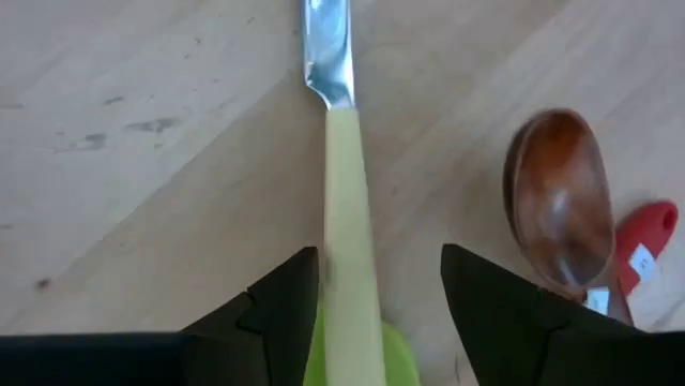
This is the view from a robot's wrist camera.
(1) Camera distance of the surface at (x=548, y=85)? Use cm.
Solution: Approx. 13.5 centimeters.
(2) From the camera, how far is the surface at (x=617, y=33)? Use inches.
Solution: Approx. 5.4 inches.
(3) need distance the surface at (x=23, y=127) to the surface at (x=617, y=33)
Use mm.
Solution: Approx. 215 millimeters.
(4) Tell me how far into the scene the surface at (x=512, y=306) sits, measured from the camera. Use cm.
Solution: Approx. 6.7 centimeters.
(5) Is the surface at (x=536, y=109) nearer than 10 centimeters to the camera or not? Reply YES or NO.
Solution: NO.
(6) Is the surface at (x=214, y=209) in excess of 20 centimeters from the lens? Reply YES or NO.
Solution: NO.
